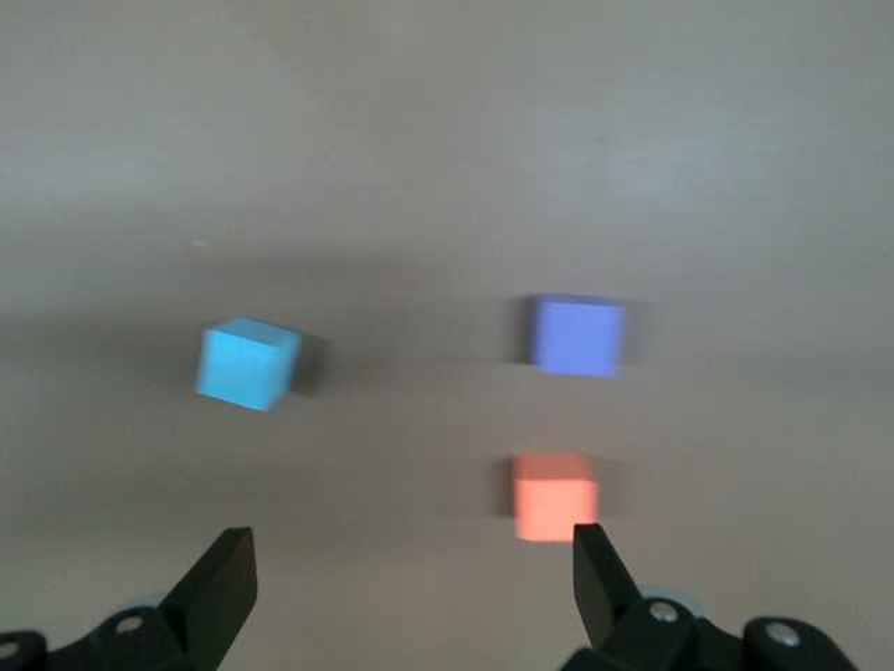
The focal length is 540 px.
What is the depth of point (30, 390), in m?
0.556
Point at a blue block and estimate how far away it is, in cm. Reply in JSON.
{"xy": [579, 329], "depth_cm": 44.8}
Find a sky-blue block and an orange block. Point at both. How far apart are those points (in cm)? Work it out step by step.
Sky-blue block: at (249, 357), depth ≈ 47.2 cm
Orange block: at (556, 489), depth ≈ 48.8 cm
Offset across the image ≈ 29.7 cm
Depth offset = 48.8 - 47.2 = 1.6 cm
Total distance = sqrt(offset across the image^2 + depth offset^2) = sqrt(29.7^2 + 1.6^2) = 29.7 cm
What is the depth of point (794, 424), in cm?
51.9
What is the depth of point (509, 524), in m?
0.564
